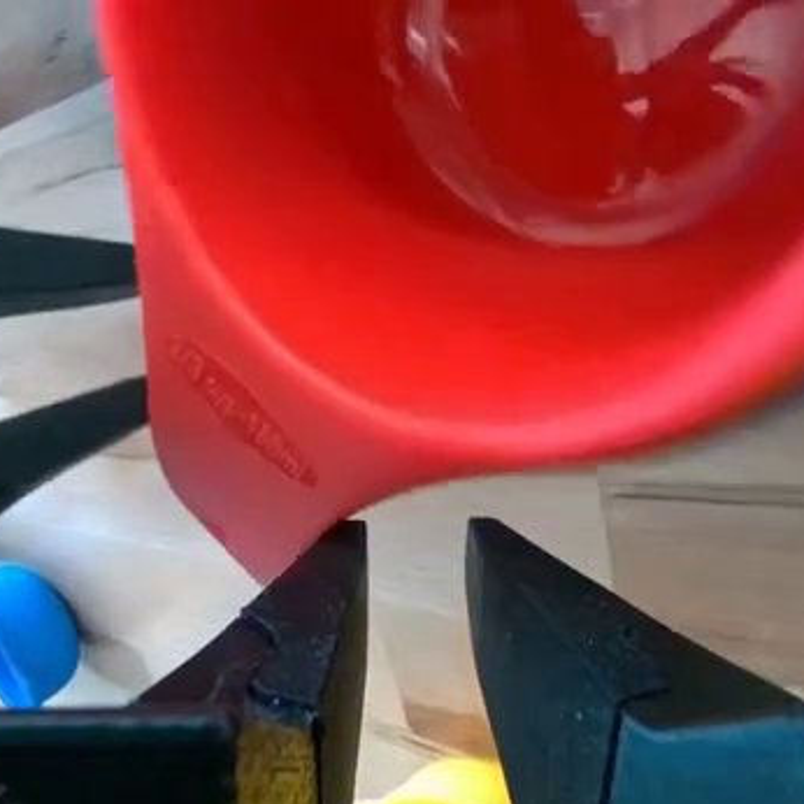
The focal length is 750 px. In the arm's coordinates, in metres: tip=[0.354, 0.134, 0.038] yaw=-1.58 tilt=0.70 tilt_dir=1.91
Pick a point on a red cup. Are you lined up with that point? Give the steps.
Red cup: pixel (407, 340)
Going straight down, the gripper lands at: (556, 418)
Error right in the image ≈ 0.000 m
Error up in the image ≈ 0.036 m
Image right, in the arm's axes = (cos(yaw), sin(yaw)) = (cos(-1.58), sin(-1.58)) = (-0.009, -1.000)
Image up, in the arm's axes = (-sin(yaw), cos(yaw)) = (1.000, -0.009)
Move = error right × image right + error up × image up = 0.000 × (-0.009, -1.000) + 0.036 × (1.000, -0.009) = (0.036, 0.000) m
Goal = tip + move = (0.354, 0.134) + (0.036, 0.000) = (0.390, 0.134) m
Distance to move = √(0.036² + 0.000²) = 0.036 m
Lined up (within 0.02 m)? 0.036 ≥ 0.02, so no
